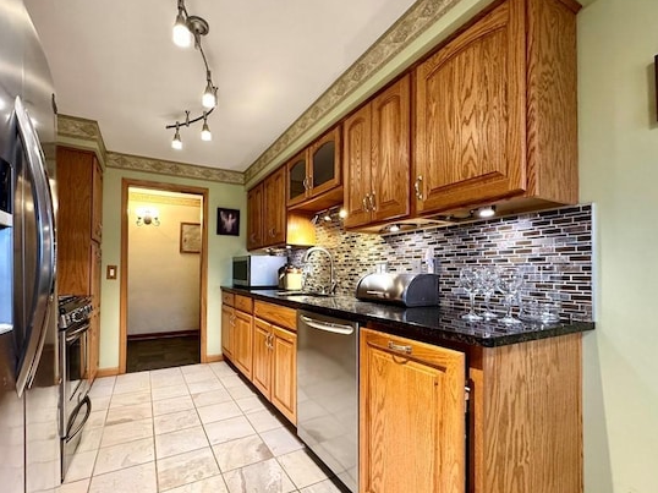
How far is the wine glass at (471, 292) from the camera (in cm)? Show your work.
Endpoints: (468, 268), (471, 321)
Physical size ≈ 25.4 cm
Size in the image = √((471 − 468)² + (321 − 268)²) = 53 px
Focal length ≈ 320 px
Depth = focal length × physical size / size in the image = 320 × 25.4 / 53 = 153.4 cm
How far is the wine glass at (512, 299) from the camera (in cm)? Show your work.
Endpoints: (515, 268), (515, 324)
Physical size ≈ 24.7 cm
Size in the image = 324 − 268 = 56 px
Depth = focal length × physical size / size in the image = 320 × 24.7 / 56 = 141.1 cm
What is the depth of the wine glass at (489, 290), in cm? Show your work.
Endpoints: (488, 267), (488, 320)
Physical size ≈ 24.3 cm
Size in the image = 320 − 267 = 53 px
Depth = focal length × physical size / size in the image = 320 × 24.3 / 53 = 146.7 cm
